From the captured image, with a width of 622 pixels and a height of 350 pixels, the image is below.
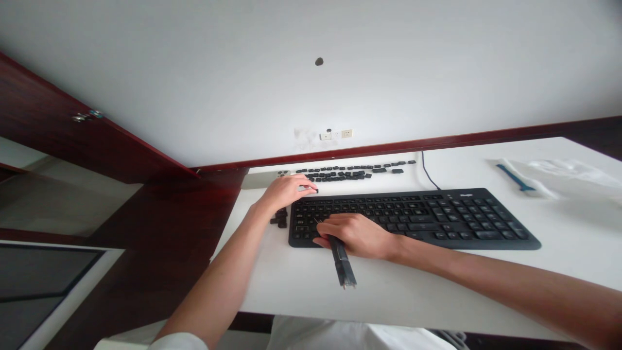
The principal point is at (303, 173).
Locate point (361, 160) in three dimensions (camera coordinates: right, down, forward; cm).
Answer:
(18.0, -5.4, 46.4)

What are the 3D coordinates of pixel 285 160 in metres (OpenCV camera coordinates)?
(-0.185, -0.194, 1.637)

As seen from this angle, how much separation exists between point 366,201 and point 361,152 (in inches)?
48.01

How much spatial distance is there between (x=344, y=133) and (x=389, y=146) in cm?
43.6

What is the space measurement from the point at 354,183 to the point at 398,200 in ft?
0.36

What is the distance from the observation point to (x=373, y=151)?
141.2 centimetres

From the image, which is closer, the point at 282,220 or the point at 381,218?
the point at 381,218

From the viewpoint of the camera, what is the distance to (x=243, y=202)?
449 mm

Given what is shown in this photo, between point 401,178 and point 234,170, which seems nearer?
point 401,178

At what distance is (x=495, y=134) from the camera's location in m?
1.20

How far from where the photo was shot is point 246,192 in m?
0.48

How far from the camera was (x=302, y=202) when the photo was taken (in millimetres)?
387

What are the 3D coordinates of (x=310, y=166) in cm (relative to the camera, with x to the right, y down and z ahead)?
(2.5, -3.5, 49.3)

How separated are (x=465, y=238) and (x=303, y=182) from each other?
0.33 m

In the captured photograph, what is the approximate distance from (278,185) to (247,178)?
0.709ft

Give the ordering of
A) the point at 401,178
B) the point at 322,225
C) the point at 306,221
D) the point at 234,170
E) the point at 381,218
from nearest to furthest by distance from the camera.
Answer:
the point at 322,225 < the point at 381,218 < the point at 306,221 < the point at 401,178 < the point at 234,170

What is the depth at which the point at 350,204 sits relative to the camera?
1.168 ft

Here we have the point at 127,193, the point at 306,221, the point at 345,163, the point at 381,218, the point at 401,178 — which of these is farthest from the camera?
the point at 127,193

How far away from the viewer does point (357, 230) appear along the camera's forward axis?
25.5cm

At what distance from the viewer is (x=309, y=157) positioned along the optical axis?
161.7 centimetres

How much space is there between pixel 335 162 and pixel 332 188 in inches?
5.16

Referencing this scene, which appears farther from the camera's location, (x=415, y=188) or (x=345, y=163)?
(x=345, y=163)

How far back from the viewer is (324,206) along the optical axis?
1.203 ft
